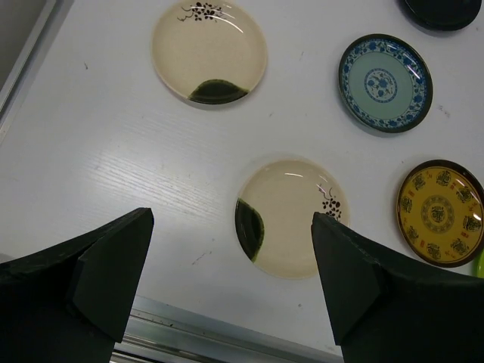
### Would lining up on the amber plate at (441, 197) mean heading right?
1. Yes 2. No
1.

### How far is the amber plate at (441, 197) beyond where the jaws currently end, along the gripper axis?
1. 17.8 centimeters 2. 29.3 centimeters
1.

